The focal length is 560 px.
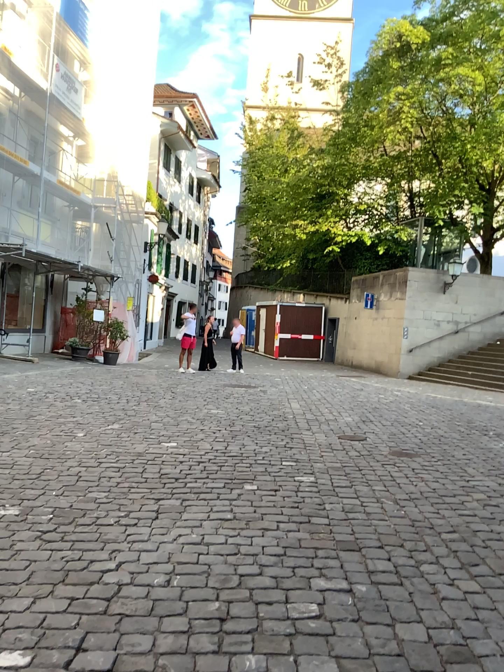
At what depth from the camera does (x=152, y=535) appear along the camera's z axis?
3279 mm

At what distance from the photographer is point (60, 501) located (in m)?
3.82

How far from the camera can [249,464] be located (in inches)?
196

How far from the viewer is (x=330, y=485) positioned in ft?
14.7

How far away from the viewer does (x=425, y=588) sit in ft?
9.14

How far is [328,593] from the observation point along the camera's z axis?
267 centimetres

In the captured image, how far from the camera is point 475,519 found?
3848 millimetres

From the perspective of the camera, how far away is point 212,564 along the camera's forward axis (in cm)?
292

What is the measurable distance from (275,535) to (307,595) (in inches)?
29.3

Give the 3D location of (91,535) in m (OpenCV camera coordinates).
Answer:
(-0.92, 1.20, 3.24)

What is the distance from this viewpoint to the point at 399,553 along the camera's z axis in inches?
126

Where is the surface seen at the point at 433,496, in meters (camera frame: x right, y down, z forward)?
(1.41, 1.30, 4.34)

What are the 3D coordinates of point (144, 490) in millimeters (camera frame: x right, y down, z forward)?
(-789, 1201, 4137)

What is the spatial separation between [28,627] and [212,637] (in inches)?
29.6
